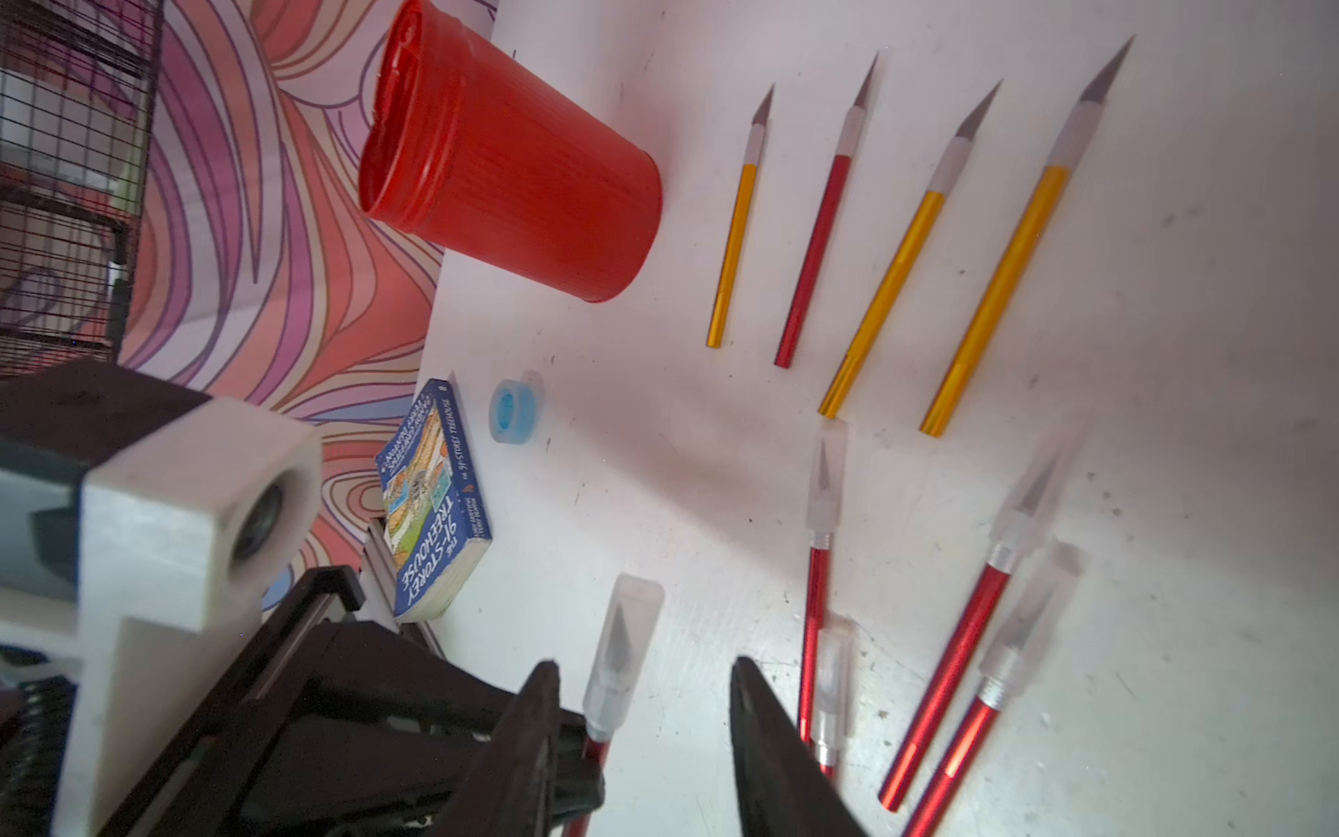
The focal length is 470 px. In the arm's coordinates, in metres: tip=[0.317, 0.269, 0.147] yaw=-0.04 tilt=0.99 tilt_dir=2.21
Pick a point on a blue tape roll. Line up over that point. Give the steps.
Blue tape roll: pixel (515, 409)
Going straight down, the gripper lands at: (881, 616)
Gap right in the image: about -0.266 m
Gap up in the image: about 0.126 m
Image right, in the arm's axes = (cos(yaw), sin(yaw)) = (cos(-0.04), sin(-0.04)) = (0.999, -0.040)
Image up, in the arm's axes = (-sin(yaw), cos(yaw)) = (0.040, 0.999)
Move = gap right * image right + gap up * image up = -0.266 * (0.999, -0.040) + 0.126 * (0.040, 0.999) = (-0.261, 0.137) m
New position = tip + move = (0.317, 0.269) + (-0.261, 0.137) = (0.056, 0.406) m
Length of the move = sqrt((-0.261)^2 + 0.137^2) = 0.295 m
Lined up to begin with (within 0.02 m)? 0.295 >= 0.02, so no
